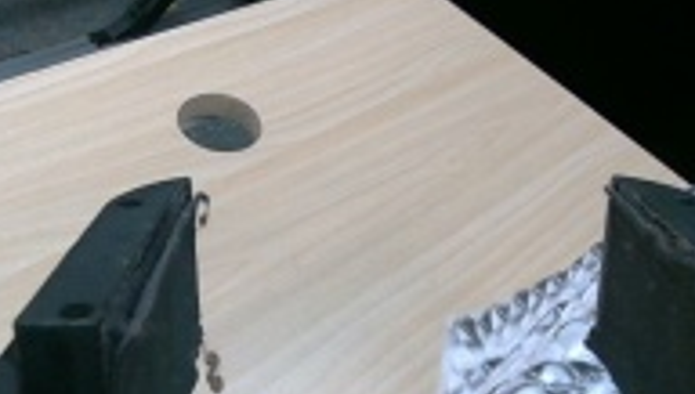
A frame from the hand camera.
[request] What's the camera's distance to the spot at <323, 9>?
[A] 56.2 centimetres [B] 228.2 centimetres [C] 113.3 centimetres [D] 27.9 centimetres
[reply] A
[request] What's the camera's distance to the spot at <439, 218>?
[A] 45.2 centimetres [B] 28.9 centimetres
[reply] A
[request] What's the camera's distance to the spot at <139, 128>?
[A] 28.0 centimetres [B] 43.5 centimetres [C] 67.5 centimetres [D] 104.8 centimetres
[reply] B
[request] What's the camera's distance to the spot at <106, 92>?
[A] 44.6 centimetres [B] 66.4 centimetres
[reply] A
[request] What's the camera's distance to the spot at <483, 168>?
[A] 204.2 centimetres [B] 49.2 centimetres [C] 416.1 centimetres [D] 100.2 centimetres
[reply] B
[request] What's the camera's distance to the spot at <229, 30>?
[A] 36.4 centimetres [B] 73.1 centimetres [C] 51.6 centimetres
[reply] C
